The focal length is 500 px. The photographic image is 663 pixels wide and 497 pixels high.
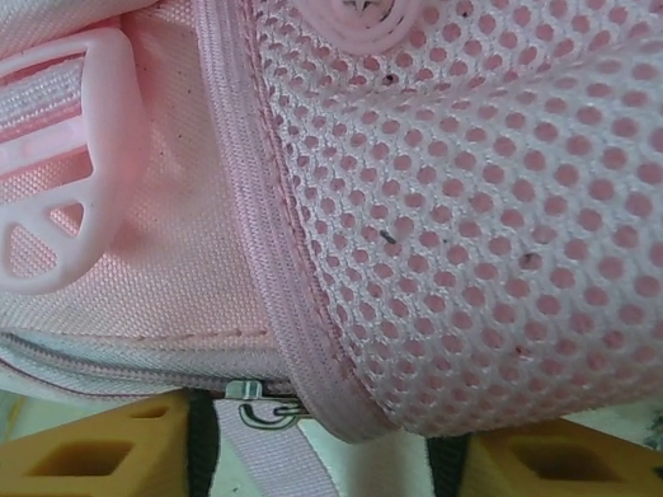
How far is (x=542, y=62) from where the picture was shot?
0.06 meters

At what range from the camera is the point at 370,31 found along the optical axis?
0.220ft

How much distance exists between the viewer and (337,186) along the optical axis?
2.73 inches

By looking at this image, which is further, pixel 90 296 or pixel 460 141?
pixel 90 296

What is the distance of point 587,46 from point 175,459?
0.08m

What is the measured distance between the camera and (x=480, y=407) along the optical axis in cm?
6.7

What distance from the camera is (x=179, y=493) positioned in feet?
0.25

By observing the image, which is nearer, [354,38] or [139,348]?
[354,38]

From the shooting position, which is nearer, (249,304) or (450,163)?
(450,163)

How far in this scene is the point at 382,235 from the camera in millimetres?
66

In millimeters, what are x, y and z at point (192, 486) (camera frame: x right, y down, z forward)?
(-23, 39, 83)

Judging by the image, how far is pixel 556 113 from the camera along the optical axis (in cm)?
5.8

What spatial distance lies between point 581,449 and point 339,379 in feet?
0.12

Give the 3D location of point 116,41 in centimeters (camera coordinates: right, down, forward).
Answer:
(-3.7, -3.5, 8.2)

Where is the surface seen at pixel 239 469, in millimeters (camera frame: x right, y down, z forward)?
(-35, 84, 191)

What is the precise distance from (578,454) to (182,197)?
0.243ft

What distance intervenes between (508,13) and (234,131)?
42 mm

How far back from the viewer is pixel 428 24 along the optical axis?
66mm

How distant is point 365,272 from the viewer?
0.07 metres
